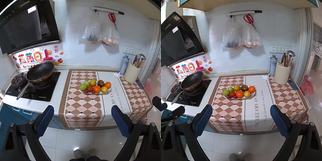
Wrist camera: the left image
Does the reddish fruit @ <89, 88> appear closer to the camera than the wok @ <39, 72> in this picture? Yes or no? Yes.
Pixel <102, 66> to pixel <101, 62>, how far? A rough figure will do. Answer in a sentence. distance from pixel <102, 66> to pixel <101, 62> is roughly 55 millimetres
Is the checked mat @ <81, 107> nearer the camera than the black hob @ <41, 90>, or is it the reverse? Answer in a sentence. Of the two, the checked mat @ <81, 107> and the black hob @ <41, 90>, the one nearest the camera is the checked mat.
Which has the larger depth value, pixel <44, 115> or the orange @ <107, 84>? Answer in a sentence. In terms of distance to the camera, between pixel <44, 115> and the orange @ <107, 84> the larger belongs to the orange @ <107, 84>.
